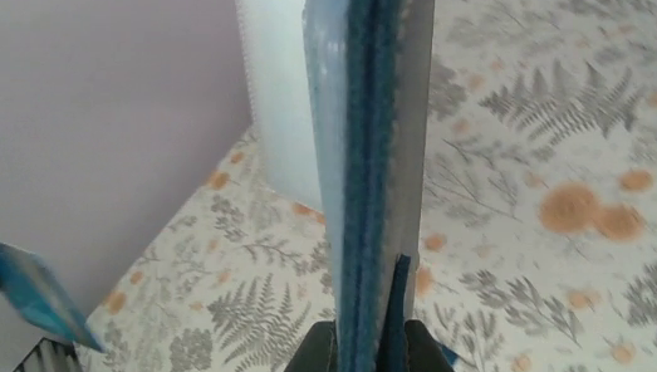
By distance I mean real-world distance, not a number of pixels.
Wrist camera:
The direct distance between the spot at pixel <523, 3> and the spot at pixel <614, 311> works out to 37.3 centimeters.
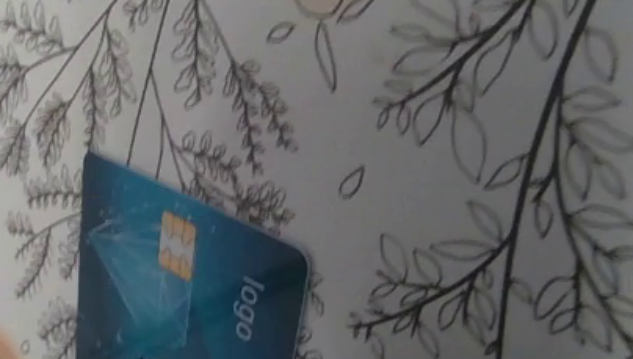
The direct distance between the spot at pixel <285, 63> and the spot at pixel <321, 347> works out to 4.3 centimeters.
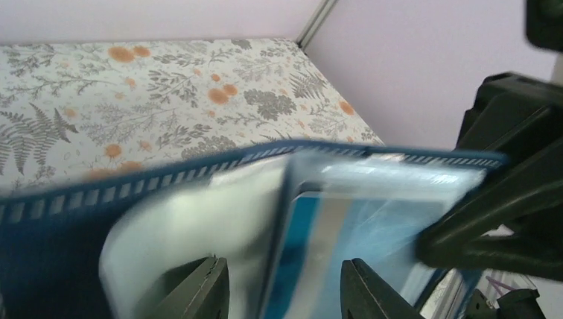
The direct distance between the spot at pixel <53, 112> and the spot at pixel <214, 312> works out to 46.8 centimeters.
